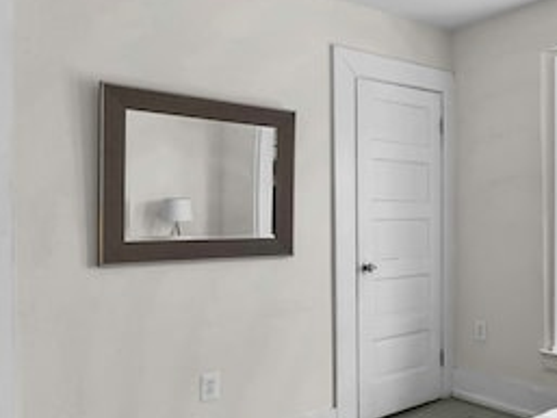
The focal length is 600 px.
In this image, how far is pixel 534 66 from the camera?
11.3 feet

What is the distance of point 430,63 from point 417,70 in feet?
0.51

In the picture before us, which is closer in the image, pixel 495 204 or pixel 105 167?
pixel 105 167

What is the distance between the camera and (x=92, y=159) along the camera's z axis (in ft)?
9.20

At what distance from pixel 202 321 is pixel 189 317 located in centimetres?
7

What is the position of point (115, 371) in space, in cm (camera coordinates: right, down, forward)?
(-66, 70, 284)

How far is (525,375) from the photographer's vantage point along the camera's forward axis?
3.51 metres

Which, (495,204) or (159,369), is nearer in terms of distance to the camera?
(159,369)

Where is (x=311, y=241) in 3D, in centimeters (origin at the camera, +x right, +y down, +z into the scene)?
(21, 18, 343)

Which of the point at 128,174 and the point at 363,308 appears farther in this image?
the point at 363,308

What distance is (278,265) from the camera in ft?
10.9

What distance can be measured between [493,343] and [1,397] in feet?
8.77

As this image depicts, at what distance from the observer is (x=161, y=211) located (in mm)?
2955

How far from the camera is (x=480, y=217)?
3.82 meters

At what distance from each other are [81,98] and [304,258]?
136cm

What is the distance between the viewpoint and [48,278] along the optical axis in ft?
8.89

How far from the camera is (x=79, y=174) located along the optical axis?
2.78 meters

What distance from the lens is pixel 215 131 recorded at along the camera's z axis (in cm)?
308

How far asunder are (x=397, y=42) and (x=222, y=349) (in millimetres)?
2124

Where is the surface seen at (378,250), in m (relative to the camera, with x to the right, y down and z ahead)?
(0.64, 0.26, 3.70)

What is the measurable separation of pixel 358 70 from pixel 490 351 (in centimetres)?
200
